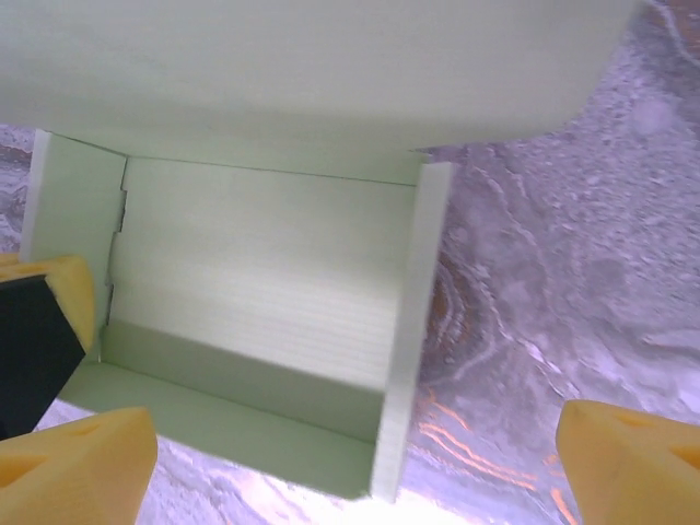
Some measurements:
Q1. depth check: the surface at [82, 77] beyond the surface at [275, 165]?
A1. no

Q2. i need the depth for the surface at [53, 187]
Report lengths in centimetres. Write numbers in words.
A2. seventeen centimetres

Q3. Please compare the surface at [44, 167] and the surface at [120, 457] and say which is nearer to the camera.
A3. the surface at [120, 457]

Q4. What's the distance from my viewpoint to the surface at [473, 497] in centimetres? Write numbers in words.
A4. fifteen centimetres

